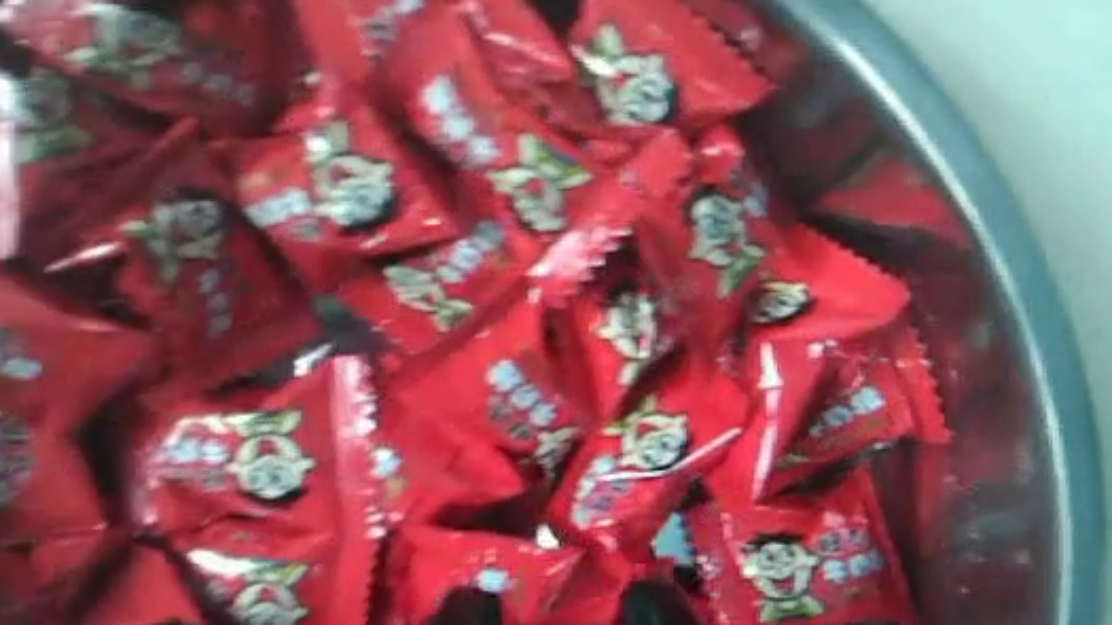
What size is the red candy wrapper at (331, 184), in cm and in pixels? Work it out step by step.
Real span: about 2.6 cm
Edge pixels: (287, 115), (378, 255)
Apparent span = sqrt((378 - 287)^2 + (255 - 115)^2) = 167 px
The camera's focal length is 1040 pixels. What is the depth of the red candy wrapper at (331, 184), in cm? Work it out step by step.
Distance from the camera = focal length * real span / apparent span = 1040 * 2.6 / 167 = 16.2 cm
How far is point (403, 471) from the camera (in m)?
0.170
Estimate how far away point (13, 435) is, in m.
0.162
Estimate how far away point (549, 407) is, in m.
0.164
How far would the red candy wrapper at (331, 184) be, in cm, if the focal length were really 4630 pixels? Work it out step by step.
Distance from the camera = focal length * real span / apparent span = 4630 * 2.6 / 167 = 72.1 cm
